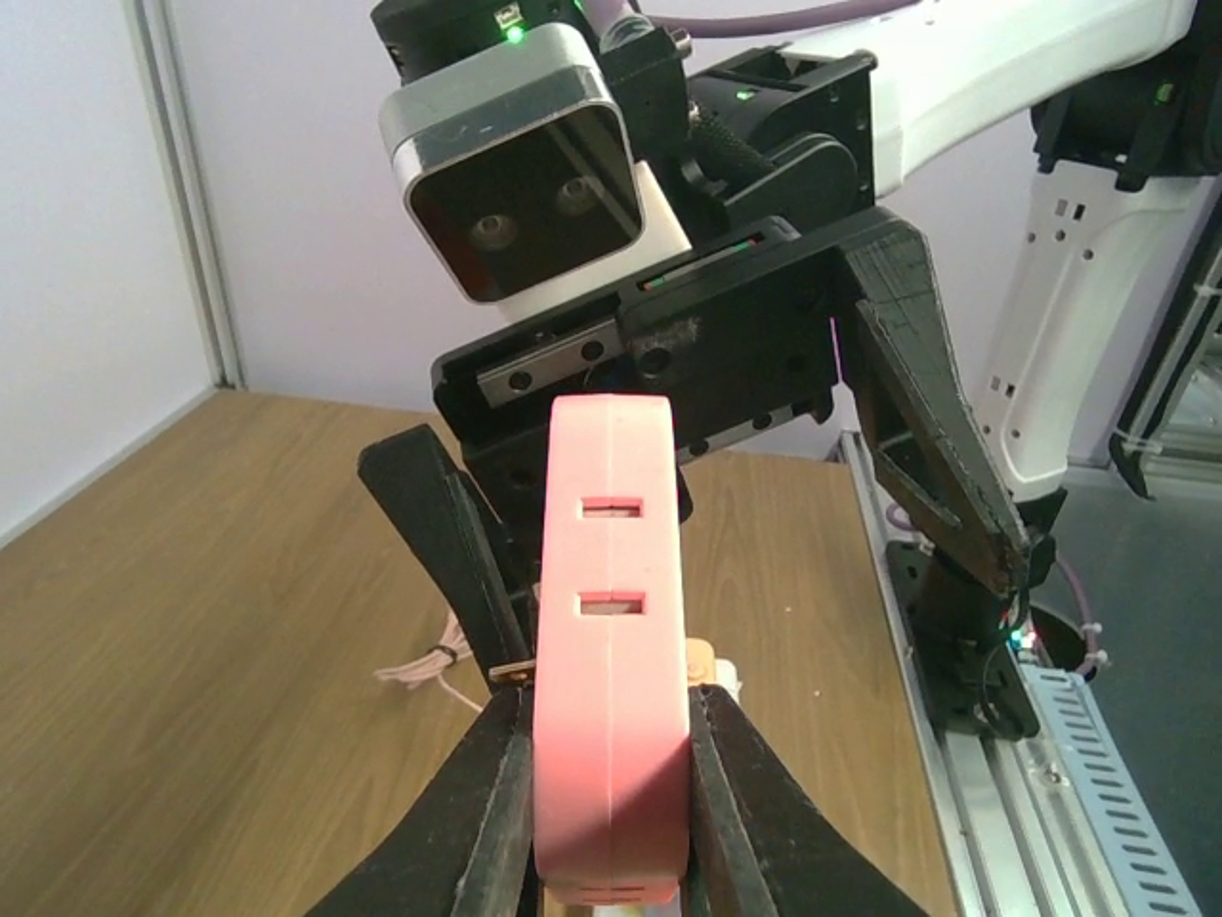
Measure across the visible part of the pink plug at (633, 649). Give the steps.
True size ≈ 1.6 cm
Opposite edges: (537, 649), (686, 649)
Size in the image = 686 - 537 = 149 px
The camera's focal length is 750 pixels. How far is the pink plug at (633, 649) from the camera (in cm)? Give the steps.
Depth = focal length * true size / size in the image = 750 * 1.6 / 149 = 8.1 cm
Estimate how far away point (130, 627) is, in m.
0.529
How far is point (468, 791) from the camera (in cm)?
6.7
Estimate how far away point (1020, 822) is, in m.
0.438
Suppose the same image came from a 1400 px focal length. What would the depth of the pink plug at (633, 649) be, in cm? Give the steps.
Depth = focal length * true size / size in the image = 1400 * 1.6 / 149 = 15.0 cm
